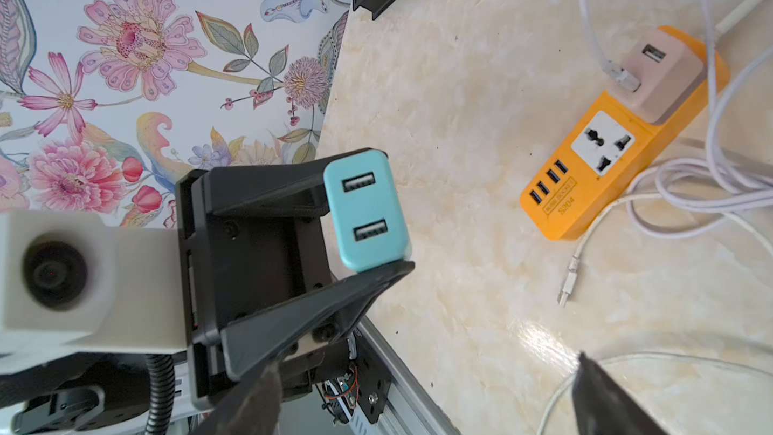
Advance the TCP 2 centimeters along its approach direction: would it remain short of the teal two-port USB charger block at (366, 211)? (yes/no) yes
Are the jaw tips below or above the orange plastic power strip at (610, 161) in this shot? below
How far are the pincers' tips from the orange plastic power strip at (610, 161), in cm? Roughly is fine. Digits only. 22
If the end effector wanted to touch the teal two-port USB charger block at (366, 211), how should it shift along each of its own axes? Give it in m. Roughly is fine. 0.02 to the left / 0.02 up / 0.05 forward
